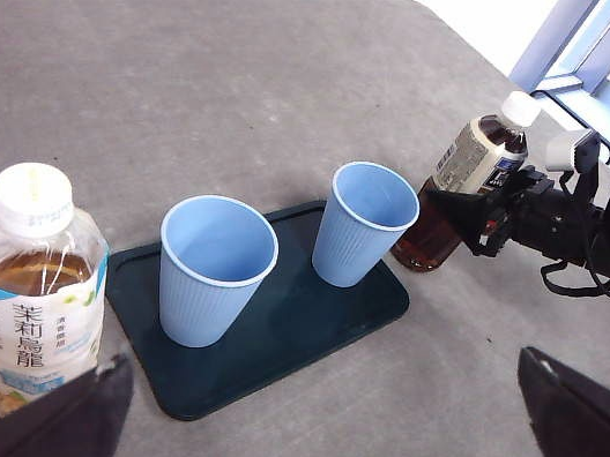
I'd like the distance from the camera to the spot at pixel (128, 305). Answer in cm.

Depth: 44.1 cm.

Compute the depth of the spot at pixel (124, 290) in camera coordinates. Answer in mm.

It's roughly 449 mm from the lens.

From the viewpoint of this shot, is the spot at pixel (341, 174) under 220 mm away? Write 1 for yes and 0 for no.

0

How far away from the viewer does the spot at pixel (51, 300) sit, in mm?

Approximately 249 mm.

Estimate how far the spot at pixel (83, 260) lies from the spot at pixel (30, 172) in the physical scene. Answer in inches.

Close to 1.9 in.

